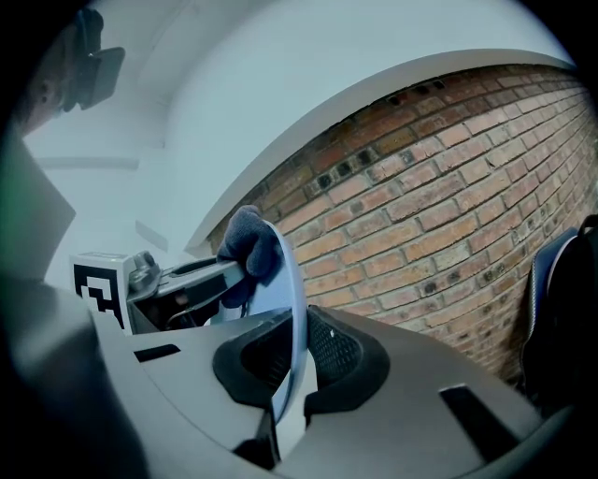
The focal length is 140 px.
[INFO] the spot at x=370, y=151-the spot at x=181, y=195 closer to camera: spot at x=370, y=151
[INFO] the spot at x=177, y=226 observed depth (cm): 57
[INFO] camera proximity the spot at x=237, y=265 vs the spot at x=225, y=115: spot at x=237, y=265
[INFO] proximity winner the spot at x=173, y=226 vs the spot at x=335, y=240: spot at x=335, y=240
[INFO] distance between the spot at x=370, y=151 and the spot at x=225, y=115 (cm): 45
[INFO] line length the spot at x=177, y=226 to the spot at x=173, y=226 (cm): 5
